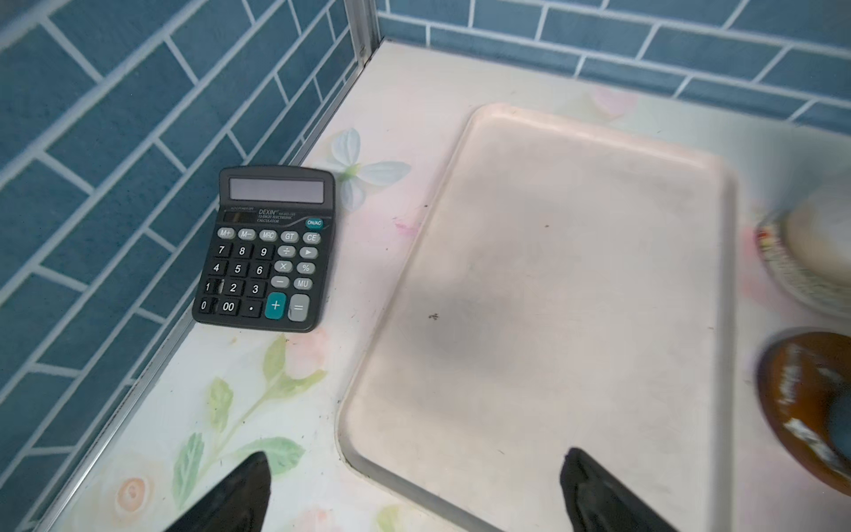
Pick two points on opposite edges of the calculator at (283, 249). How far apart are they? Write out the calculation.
Actual size: about 12.1 cm
Edge pixels: (211, 238), (330, 257)
Size in pixels = sqrt((330 - 211)^2 + (257 - 238)^2) = 121 px
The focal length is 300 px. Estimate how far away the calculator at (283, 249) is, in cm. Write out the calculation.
Depth = focal length * actual size / size in pixels = 300 * 12.1 / 121 = 30.0 cm
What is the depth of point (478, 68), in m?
0.397
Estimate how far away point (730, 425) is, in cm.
22.3
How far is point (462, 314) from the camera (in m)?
0.267
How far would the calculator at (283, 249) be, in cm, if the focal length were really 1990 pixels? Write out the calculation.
Depth = focal length * actual size / size in pixels = 1990 * 12.1 / 121 = 199.0 cm
